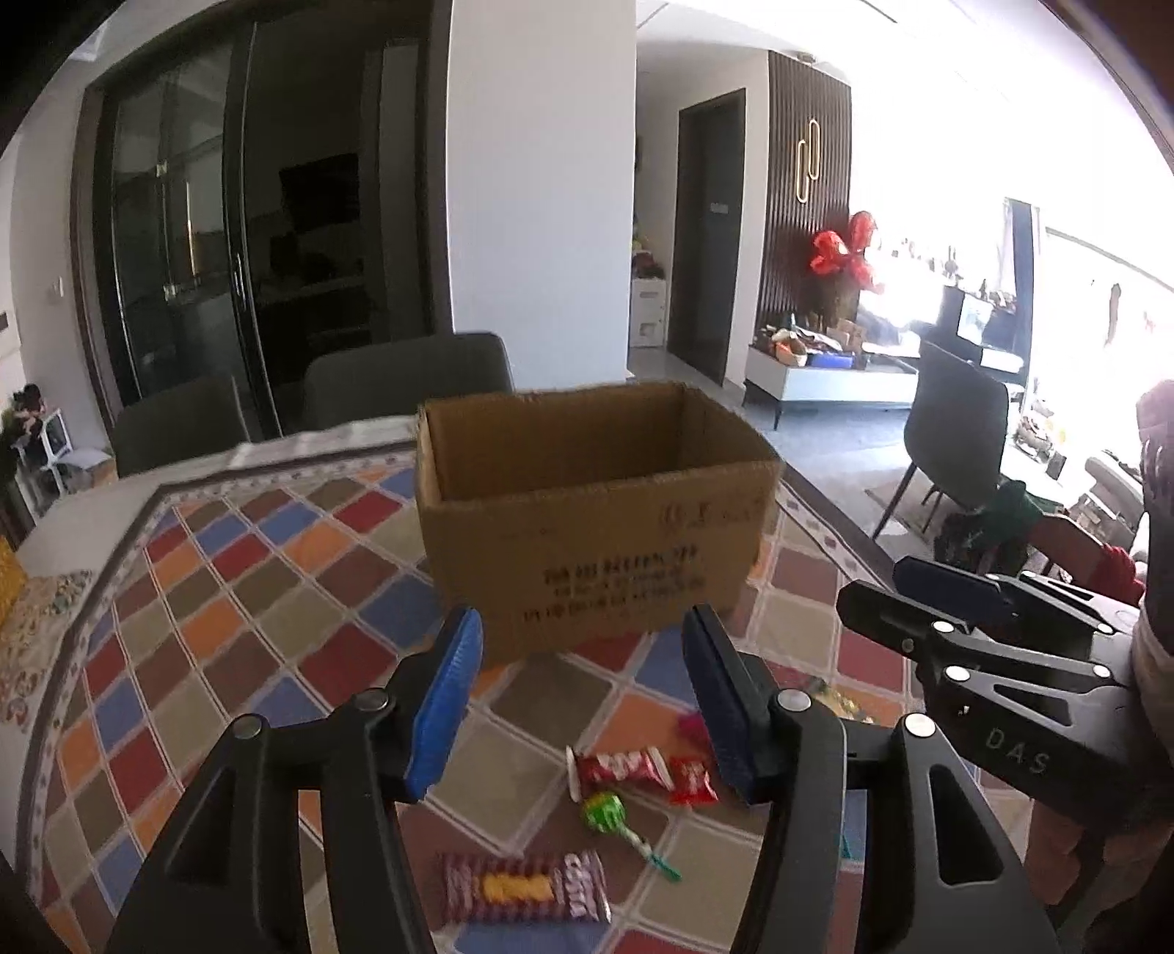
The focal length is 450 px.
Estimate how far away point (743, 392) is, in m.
2.673
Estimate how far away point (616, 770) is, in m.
0.233
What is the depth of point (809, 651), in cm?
32.4
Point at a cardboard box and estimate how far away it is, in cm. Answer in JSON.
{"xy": [596, 511], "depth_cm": 25.3}
